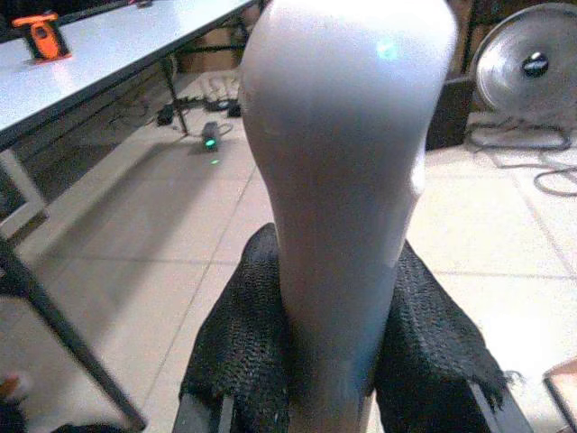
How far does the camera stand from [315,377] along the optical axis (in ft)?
0.220

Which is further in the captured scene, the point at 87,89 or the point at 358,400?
the point at 87,89

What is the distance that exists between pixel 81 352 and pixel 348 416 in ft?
2.378

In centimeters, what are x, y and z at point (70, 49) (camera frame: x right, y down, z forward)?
(-47.8, -36.7, 79.9)

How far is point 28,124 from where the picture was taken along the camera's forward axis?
1.568 ft

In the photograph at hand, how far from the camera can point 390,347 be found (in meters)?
0.066

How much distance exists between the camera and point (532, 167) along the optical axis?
1.322 m

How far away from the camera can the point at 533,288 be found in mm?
932

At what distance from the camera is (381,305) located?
61 mm

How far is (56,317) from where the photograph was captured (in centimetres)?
60.8

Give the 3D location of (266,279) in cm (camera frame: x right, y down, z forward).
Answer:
(-0.4, 1.1, 6.6)

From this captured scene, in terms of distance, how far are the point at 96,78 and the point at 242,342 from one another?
63.7 centimetres

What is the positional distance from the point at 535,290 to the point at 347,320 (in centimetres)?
106.8

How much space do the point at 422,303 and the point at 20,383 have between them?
105.7cm

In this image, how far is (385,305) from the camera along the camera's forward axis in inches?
2.44

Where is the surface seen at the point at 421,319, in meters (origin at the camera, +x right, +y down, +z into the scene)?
(0.022, 0.017, 0.063)

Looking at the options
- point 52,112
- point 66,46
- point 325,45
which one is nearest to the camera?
point 325,45

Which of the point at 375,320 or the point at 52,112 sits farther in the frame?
the point at 52,112

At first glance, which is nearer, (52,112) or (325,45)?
(325,45)

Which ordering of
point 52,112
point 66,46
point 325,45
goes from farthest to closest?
point 66,46
point 52,112
point 325,45

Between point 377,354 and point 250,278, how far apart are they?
27 mm

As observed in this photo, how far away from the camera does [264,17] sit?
2.66 inches

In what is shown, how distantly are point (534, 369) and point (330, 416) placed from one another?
0.920 m
